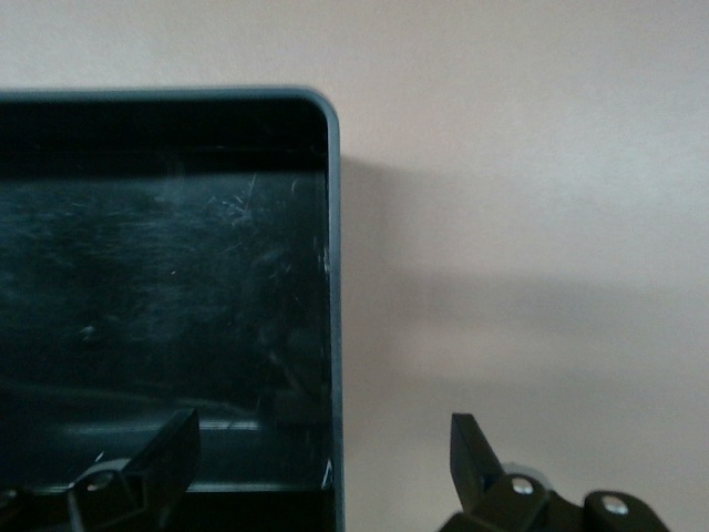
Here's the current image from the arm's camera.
Question: What's the z-distance of point column 517, row 156 from the camera? I need it in centimeters. Use a full sentence.
Answer: From the look of it, point column 517, row 156 is 25.2 centimeters from the camera.

Question: depth of point column 141, row 309
I need it in centimeters. Use a full sentence.
Answer: From where the picture was taken, point column 141, row 309 is about 26.2 centimeters away.

Question: What's the distance to point column 33, row 231 from the camera position? I need it in centimeters. Tell me briefly.
Answer: Point column 33, row 231 is at a depth of 25.3 centimeters.

Question: Which has the larger depth value, point column 310, row 106 or point column 687, row 112? Use a full sentence.
Answer: Between point column 310, row 106 and point column 687, row 112, the more distant from the lens is point column 687, row 112.

Question: Let me check the distance from point column 517, row 156 to point column 141, row 309. I need it in centimeters. Use a full sentence.
Answer: Between point column 517, row 156 and point column 141, row 309, the distance is 24.5 centimeters.

Question: Estimate, in the real 3D scene, the distance from point column 98, row 306 to point column 33, row 231. I need it in centimeters. Use a full sentence.
Answer: Measured point to point, point column 98, row 306 and point column 33, row 231 are 5.7 centimeters apart.

Question: At what distance from the camera does point column 98, row 306 appear? I need it in centimeters. Use a full sentence.
Answer: From the look of it, point column 98, row 306 is 26.1 centimeters from the camera.

